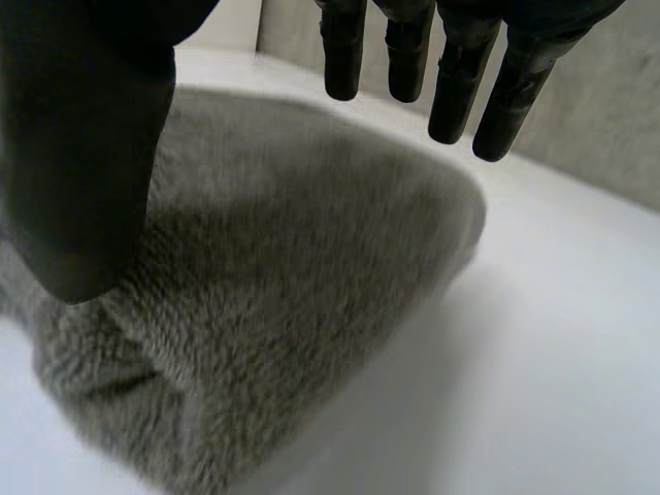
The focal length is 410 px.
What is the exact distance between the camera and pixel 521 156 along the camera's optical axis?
58.1cm

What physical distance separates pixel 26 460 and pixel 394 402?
13.2 cm

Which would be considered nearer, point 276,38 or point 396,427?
point 396,427

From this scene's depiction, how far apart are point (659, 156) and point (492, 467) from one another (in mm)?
508

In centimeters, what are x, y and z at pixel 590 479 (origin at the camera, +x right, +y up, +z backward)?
(9.8, -8.7, -14.9)

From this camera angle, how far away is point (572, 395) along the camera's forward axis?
0.600 feet

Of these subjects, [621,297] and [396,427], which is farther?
[621,297]

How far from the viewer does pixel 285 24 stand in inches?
31.82

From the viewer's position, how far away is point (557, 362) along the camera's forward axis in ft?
0.66

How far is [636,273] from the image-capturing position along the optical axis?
1.033 ft

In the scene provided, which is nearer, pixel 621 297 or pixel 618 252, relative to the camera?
pixel 621 297

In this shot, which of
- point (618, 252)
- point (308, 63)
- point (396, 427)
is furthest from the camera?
point (308, 63)

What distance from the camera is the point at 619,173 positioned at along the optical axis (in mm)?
510

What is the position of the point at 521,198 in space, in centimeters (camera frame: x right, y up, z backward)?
(19.8, 4.6, -41.2)

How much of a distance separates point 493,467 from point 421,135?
472mm

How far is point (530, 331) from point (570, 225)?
210 mm

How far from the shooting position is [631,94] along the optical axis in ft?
1.58

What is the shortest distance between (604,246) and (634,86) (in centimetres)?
26.2

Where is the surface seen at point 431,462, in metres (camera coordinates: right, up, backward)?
(0.039, -0.081, -0.149)

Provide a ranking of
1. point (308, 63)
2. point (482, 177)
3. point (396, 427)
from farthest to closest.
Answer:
1. point (308, 63)
2. point (482, 177)
3. point (396, 427)

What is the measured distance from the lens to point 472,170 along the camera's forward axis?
0.46m

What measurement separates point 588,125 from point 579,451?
0.49 m

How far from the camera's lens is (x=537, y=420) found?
16.9 centimetres
